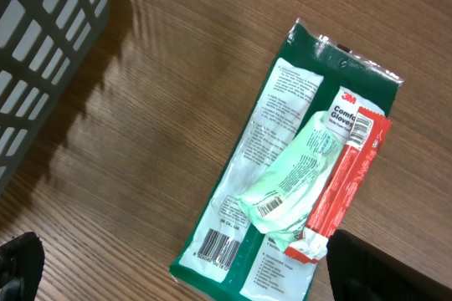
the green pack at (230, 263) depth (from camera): 270 millimeters.
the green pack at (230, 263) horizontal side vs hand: Right.
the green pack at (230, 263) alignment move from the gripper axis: Right 45 millimeters, then down 147 millimeters.
